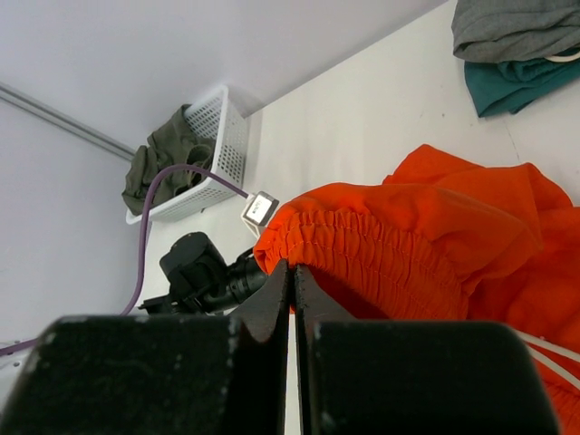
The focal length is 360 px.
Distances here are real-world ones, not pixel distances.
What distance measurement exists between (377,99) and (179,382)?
0.624 metres

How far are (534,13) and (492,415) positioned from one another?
485 mm

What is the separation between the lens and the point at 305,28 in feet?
2.123

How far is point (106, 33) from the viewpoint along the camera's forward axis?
0.675 meters

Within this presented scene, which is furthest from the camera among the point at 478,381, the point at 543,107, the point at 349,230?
the point at 543,107

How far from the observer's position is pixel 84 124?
0.936m

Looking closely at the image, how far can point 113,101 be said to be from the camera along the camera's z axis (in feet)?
2.800

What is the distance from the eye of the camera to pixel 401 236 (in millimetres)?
179

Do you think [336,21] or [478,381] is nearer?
[478,381]

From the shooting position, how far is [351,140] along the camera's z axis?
60.7 cm

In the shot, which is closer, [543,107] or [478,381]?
[478,381]

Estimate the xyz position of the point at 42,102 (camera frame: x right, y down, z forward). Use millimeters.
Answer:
(-623, -289, 866)

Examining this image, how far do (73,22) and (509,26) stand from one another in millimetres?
723

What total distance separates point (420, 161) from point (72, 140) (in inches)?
35.10

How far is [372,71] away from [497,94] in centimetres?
25.7

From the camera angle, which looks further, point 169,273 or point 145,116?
point 145,116

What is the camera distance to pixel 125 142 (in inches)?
39.72

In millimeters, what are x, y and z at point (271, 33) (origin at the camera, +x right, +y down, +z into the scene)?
(-43, -349, 661)

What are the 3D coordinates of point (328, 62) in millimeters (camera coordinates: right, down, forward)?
(70, -319, 717)

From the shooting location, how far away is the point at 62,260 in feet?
2.796

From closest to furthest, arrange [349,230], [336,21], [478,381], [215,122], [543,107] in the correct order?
[478,381]
[349,230]
[543,107]
[336,21]
[215,122]

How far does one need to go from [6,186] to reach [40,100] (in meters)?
0.226

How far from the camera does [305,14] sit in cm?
62.2
